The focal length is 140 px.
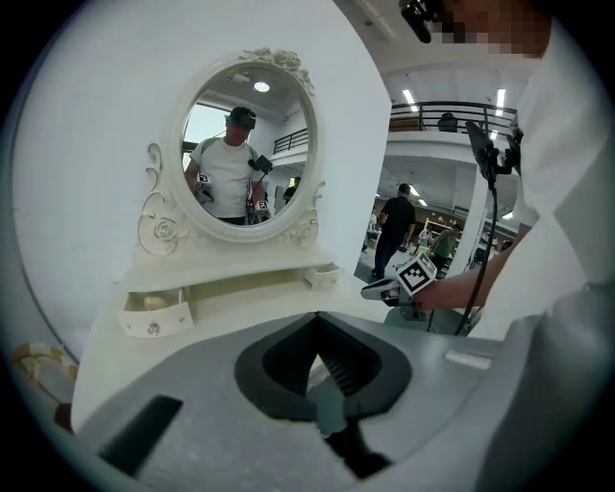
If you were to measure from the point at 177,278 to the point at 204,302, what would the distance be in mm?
111

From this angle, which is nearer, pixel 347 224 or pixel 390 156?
pixel 347 224

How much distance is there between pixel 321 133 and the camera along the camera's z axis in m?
0.523

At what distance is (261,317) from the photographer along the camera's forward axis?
0.378 meters

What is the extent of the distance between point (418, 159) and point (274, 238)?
3.661 m

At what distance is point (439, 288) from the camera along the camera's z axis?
0.827 ft

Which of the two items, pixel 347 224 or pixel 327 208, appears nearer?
pixel 327 208

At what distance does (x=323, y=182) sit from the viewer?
0.620 metres

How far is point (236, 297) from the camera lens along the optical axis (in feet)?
1.398

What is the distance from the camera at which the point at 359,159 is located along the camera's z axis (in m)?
0.798

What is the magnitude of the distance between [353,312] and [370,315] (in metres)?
0.067

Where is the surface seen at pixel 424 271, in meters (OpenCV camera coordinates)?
(0.247, 0.057, 0.261)

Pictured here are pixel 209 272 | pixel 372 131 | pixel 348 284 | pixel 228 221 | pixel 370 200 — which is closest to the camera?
pixel 209 272

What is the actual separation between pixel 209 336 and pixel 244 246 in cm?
31.9

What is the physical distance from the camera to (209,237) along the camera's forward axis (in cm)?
41.6

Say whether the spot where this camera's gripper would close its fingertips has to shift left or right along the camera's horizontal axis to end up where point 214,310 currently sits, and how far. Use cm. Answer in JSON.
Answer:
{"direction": "left", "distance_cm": 27.5}

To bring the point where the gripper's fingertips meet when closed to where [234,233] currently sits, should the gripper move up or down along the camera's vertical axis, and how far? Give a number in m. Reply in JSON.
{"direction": "up", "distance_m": 0.095}

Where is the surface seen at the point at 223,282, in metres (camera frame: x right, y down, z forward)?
(-0.308, 0.136, 0.467)

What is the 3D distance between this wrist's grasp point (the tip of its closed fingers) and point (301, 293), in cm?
44.3

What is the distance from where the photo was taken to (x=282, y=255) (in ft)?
1.952

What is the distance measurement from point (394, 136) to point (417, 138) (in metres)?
0.539

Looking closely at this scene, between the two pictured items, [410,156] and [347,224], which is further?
[410,156]

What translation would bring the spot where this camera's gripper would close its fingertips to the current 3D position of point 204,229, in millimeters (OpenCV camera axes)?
(-334, -103, 281)

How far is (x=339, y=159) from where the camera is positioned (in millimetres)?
681

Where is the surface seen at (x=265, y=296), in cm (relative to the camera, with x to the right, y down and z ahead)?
(-14.9, 17.6, 46.9)

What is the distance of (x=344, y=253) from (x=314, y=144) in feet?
2.389

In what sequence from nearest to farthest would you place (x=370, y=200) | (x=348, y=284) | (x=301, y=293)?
1. (x=301, y=293)
2. (x=348, y=284)
3. (x=370, y=200)
